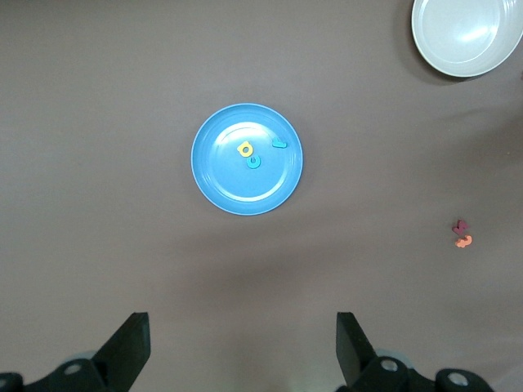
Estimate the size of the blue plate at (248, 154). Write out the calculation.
Actual span ≈ 19.7 cm
Edges: (207, 120), (286, 199)
Apparent span = √((286 - 207)² + (199 - 120)²) = 112 px
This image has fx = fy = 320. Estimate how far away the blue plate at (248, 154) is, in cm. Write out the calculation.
Distance from the camera = focal length · actual span / apparent span = 320 · 19.7 / 112 = 56.3 cm
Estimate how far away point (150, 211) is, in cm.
59.3
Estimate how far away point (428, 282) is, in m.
0.630
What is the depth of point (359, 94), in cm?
56.9
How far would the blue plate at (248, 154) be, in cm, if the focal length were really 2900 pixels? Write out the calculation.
Distance from the camera = focal length · actual span / apparent span = 2900 · 19.7 / 112 = 510.1 cm
